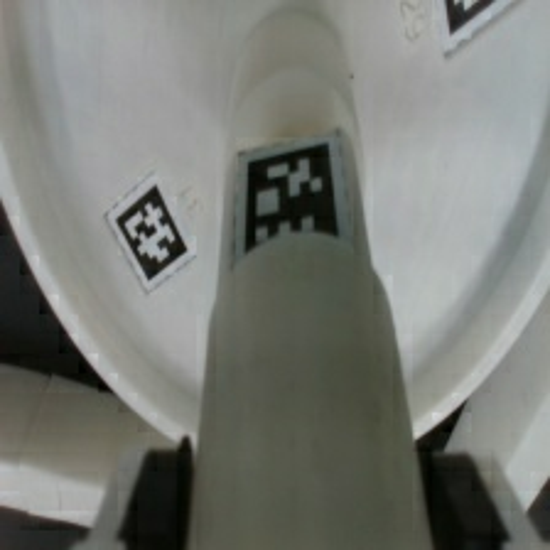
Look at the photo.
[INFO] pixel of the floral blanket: not in the image
